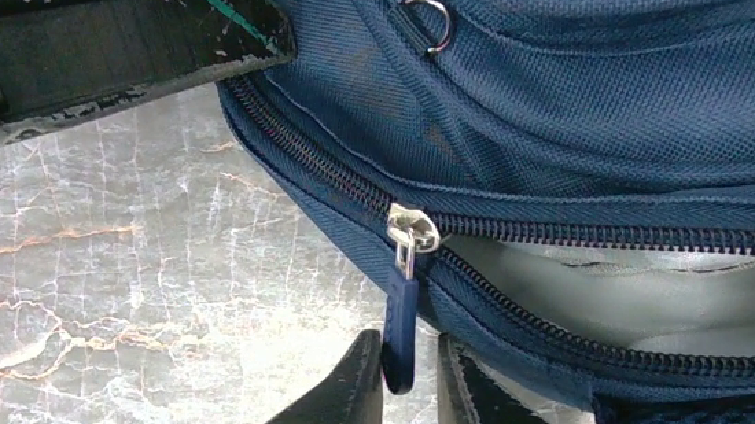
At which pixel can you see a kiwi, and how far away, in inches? I can't find the kiwi in this picture.
